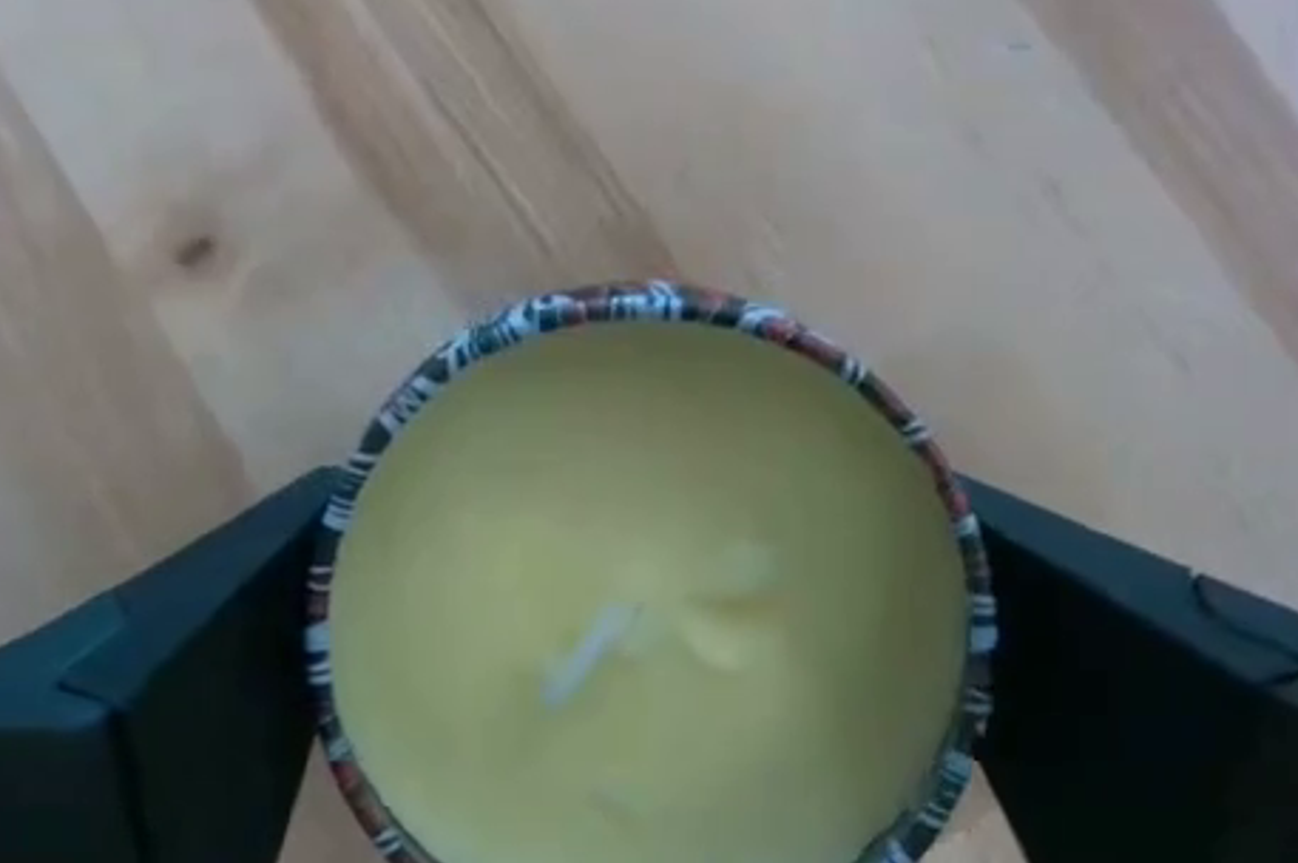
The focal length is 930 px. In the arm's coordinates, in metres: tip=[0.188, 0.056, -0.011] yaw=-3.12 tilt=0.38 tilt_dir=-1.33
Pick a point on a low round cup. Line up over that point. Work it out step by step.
Low round cup: at (646, 597)
Spot straight below the gripper: (647, 512)
Error right in the picture ≈ 0.000 m
Error up in the picture ≈ -0.004 m
Picture right, in the arm's axes = (cos(yaw), sin(yaw)) = (cos(-3.12), sin(-3.12)) = (-1.000, -0.022)
Picture up, in the arm's axes = (-sin(yaw), cos(yaw)) = (0.022, -1.000)
Move = error right × picture right + error up × picture up = 0.000 × (-1.000, -0.022) + (-0.004) × (0.022, -1.000) = (0.000, 0.004) m
Target = tip + move = (0.188, 0.056) + (0.000, 0.004) = (0.188, 0.060) m
Length of the move = √(0.000² + 0.004²) = 0.004 m
Lined up before moving (within 0.02 m)? 0.004 < 0.02, so yes
